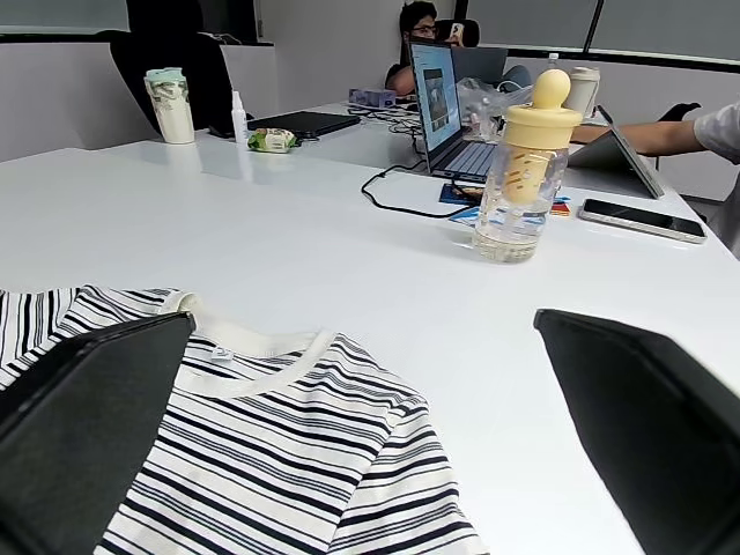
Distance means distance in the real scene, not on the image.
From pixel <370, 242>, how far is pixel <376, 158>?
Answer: I get 405 millimetres.
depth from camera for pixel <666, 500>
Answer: It's 55 millimetres away.
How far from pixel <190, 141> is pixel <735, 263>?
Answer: Looks like 1059 millimetres.
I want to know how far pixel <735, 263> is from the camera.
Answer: I'd estimate 461 millimetres.
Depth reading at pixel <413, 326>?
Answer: Maybe 333 millimetres.
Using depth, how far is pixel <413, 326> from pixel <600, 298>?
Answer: Just about 216 millimetres.
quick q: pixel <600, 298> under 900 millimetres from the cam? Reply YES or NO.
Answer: YES
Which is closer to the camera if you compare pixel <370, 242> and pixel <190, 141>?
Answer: Pixel <370, 242> is nearer the lens.
